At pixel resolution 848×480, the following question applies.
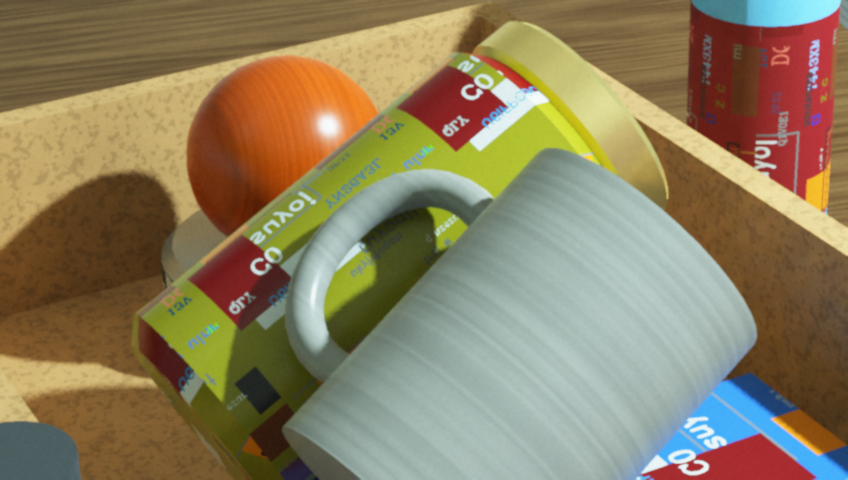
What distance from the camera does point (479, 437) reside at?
1.638 ft

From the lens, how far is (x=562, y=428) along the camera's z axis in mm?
504

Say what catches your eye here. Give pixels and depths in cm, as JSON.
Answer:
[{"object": "mug", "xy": [516, 334], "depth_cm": 50.6}]

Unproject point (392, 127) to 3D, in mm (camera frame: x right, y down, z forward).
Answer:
(-9, -30, 596)

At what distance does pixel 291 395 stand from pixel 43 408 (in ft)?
0.600

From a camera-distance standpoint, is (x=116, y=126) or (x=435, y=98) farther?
(x=116, y=126)

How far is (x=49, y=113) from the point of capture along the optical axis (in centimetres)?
75.7

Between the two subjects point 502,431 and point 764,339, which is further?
point 764,339

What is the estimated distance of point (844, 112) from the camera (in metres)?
0.918

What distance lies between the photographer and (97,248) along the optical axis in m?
0.786

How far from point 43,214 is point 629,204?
0.313 meters

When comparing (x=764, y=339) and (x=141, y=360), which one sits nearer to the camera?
(x=141, y=360)

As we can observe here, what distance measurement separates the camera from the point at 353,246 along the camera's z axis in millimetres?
572

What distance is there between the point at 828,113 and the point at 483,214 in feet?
0.921

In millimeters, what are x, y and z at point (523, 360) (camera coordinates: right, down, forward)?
(23, 27, 504)

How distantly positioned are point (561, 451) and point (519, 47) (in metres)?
0.140

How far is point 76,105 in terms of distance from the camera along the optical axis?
0.763 metres

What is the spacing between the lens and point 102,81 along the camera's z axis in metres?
0.968
